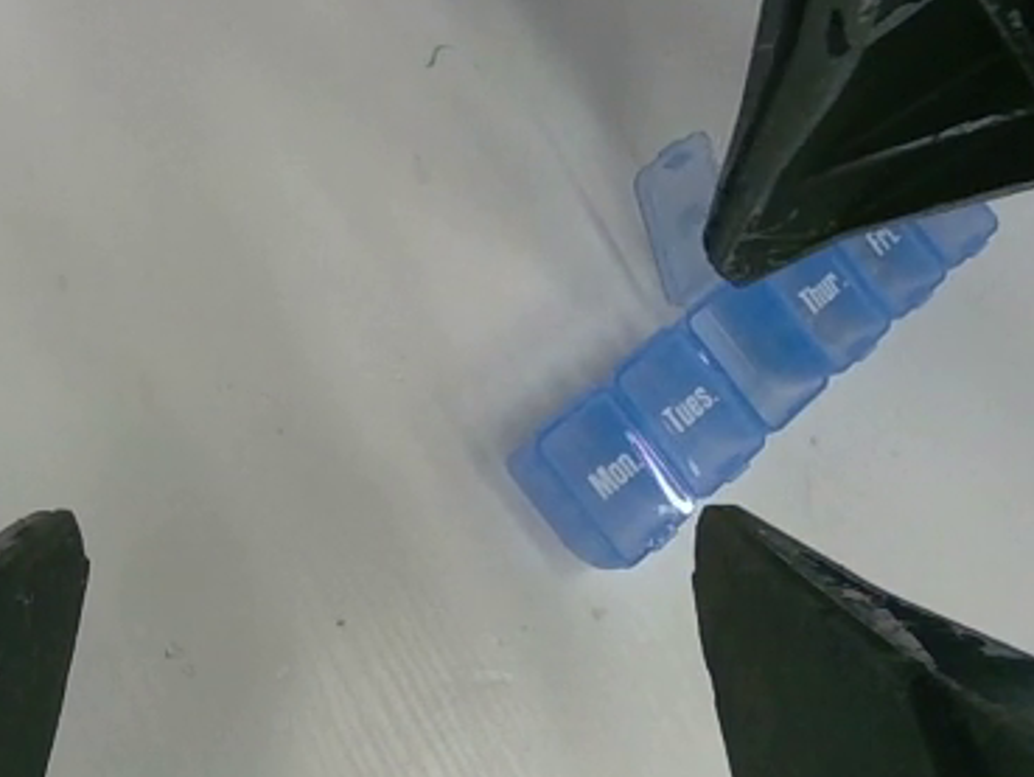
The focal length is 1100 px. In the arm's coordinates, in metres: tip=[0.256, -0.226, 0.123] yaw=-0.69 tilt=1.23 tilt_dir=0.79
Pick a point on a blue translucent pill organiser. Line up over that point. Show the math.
Blue translucent pill organiser: pixel (617, 469)
Going straight down, the gripper lands at: (260, 631)
Error right in the picture ≈ 0.080 m
Error up in the picture ≈ 0.036 m
Picture right, in the arm's axes = (cos(yaw), sin(yaw)) = (cos(-0.69), sin(-0.69)) = (0.771, -0.637)
Picture up, in the arm's axes = (-sin(yaw), cos(yaw)) = (0.637, 0.771)
Move = error right × picture right + error up × picture up = 0.080 × (0.771, -0.637) + 0.036 × (0.637, 0.771) = (0.085, -0.023) m
Goal = tip + move = (0.256, -0.226) + (0.085, -0.023) = (0.341, -0.249) m
Distance to move = √(0.085² + (-0.023)²) = 0.088 m
Lined up to begin with (within 0.02 m)? 0.088 ≥ 0.02, so no
